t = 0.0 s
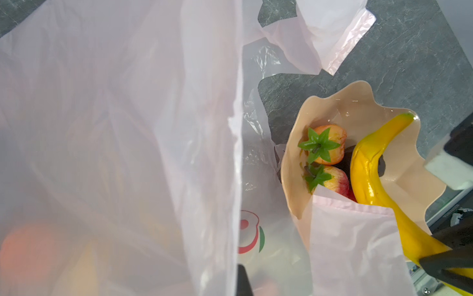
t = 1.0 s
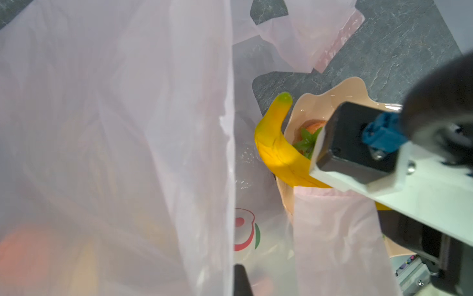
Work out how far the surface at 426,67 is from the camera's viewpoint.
The surface at 426,67 sits about 0.472 m away.
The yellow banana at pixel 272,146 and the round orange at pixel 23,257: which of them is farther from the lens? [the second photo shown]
Farther: the round orange
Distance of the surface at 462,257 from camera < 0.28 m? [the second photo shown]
yes
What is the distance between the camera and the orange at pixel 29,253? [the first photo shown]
That's 0.230 m.
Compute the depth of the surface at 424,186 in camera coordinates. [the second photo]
Close to 0.118 m.
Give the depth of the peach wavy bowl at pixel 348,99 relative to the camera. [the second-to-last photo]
0.332 m.
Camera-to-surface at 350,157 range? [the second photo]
Approximately 0.110 m.
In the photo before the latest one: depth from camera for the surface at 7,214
Somewhere near 0.235 m.
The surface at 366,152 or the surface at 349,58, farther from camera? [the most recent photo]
It would be the surface at 349,58.
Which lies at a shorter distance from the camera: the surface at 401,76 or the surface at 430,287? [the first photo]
The surface at 430,287 is closest.
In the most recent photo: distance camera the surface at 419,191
About 0.118 m.
